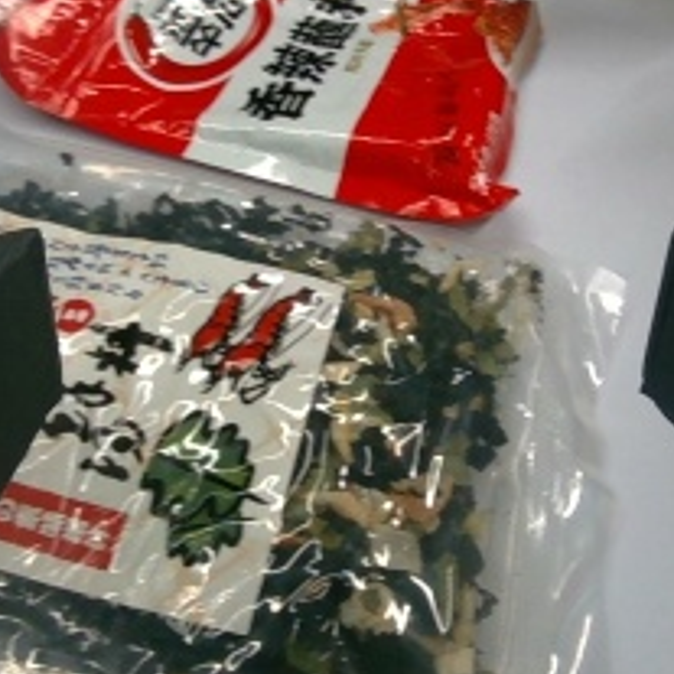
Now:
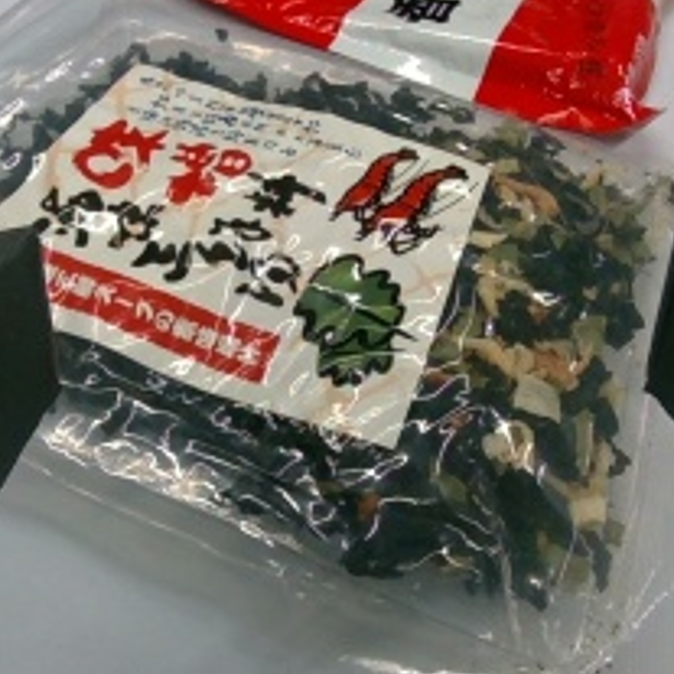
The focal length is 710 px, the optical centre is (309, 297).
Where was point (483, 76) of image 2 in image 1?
[342, 170]
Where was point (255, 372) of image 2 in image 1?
[103, 558]
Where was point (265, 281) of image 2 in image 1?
[109, 453]
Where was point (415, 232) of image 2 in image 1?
[264, 376]
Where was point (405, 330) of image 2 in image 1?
[255, 493]
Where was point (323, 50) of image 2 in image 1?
[178, 159]
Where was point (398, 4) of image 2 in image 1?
[253, 100]
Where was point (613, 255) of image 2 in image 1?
[473, 365]
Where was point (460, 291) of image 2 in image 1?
[312, 439]
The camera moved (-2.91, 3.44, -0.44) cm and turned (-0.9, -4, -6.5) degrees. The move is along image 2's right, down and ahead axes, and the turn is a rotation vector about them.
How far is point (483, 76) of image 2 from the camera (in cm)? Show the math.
Match in image 1: (342, 170)
Lens distortion: small
Without the rotation = (342, 170) rotated by (0.9, 4, 6.5) degrees = (407, 165)
Parallax in y = 165 - 76 = 89 px
Pixels from centre = 165 - 297 = -132 px
Depth = (focal length · move down - pixels from centre · move ahead) / parallax = (710 · 3.44 - (-132) · (-0.44)) / 89 = (2442.4 - 58.08) / 89 = 2384.32 / 89 = 26.8 cm
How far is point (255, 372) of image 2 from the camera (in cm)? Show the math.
Match in image 1: (103, 558)
Lens distortion: small
Without the rotation = (103, 558) rotated by (0.9, 4, 6.5) degrees = (130, 519)
Parallax in y = 519 - 372 = 147 px
Pixels from centre = 519 - 297 = 222 px
Depth = (focal length · move down - pixels from centre · move ahead) / parallax = (710 · 3.44 - 222 · (-0.44)) / 147 = (2442.4 - (-97.68)) / 147 = 2540.08 / 147 = 17.3 cm
